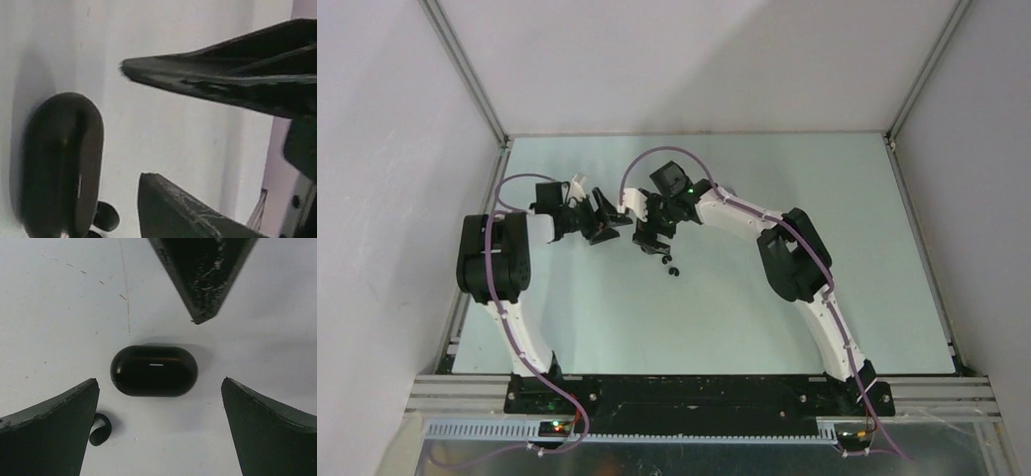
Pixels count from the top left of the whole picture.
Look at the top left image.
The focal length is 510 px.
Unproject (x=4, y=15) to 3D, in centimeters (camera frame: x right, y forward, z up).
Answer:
(-5.3, 17.2, 3.6)

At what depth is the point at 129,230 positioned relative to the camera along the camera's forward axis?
1.120 ft

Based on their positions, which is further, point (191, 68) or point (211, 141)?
point (211, 141)

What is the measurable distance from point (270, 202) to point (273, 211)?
1.7 centimetres

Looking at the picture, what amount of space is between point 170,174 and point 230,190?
0.28m

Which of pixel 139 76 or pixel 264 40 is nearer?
pixel 139 76

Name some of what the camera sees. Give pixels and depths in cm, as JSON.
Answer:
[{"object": "shut black case", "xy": [63, 170], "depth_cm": 19.5}]

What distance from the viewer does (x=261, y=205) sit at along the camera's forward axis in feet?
3.18

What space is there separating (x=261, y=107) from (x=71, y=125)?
0.07 meters

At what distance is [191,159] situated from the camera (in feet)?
1.50

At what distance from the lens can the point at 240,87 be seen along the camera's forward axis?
0.588 ft

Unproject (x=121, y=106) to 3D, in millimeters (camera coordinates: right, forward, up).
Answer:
(-21, 288, 7)

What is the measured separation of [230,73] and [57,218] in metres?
0.09

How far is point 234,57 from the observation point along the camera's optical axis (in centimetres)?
20.9

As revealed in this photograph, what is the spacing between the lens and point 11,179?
0.20 metres

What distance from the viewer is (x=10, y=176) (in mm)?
195

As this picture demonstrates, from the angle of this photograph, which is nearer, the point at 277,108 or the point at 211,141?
the point at 277,108

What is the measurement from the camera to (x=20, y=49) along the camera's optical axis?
18.5 centimetres
